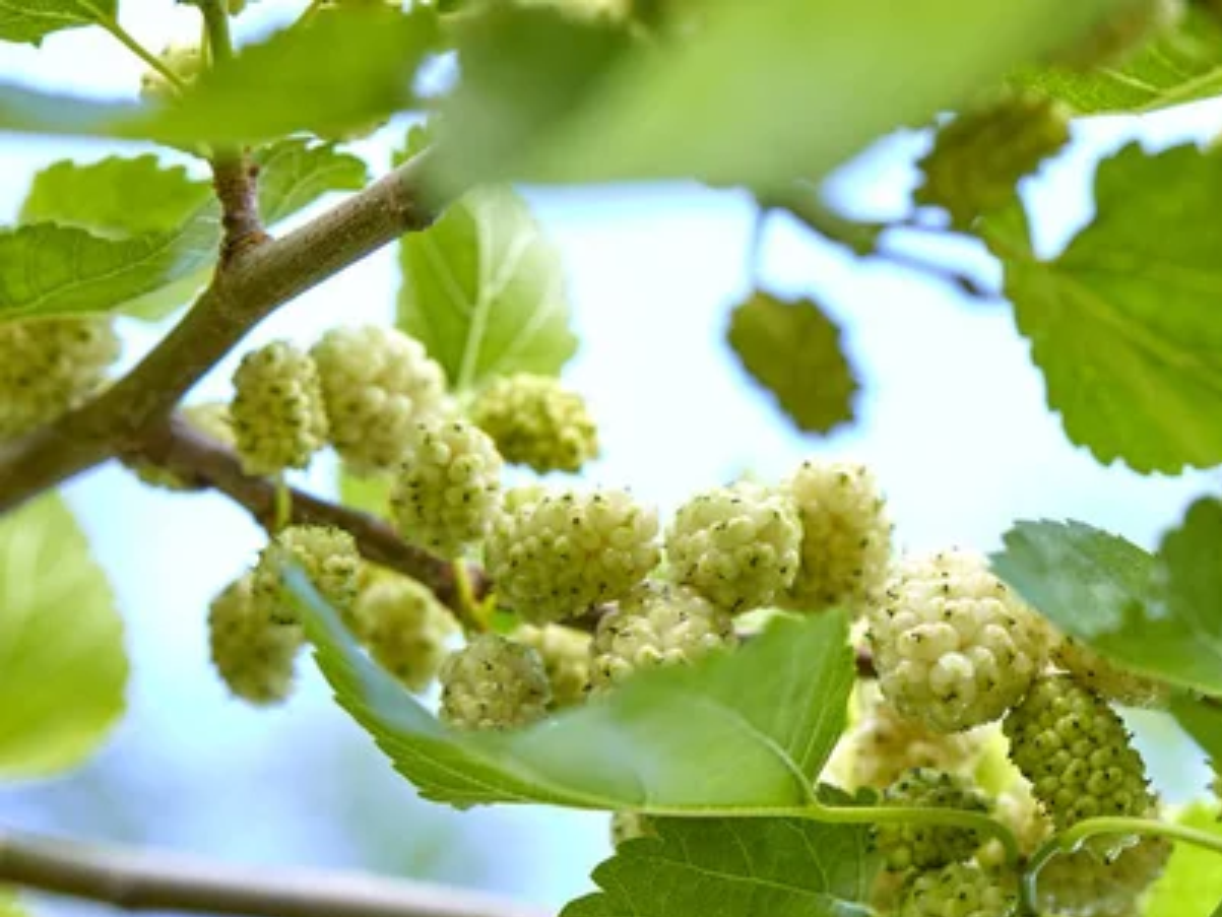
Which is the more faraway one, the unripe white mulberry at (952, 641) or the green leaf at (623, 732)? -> The unripe white mulberry
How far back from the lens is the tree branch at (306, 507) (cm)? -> 39.7 centimeters
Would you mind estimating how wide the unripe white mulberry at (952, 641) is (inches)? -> 0.7 inches
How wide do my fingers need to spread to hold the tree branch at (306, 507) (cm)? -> 0.6 centimeters
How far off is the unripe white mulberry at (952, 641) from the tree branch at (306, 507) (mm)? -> 94 millimeters
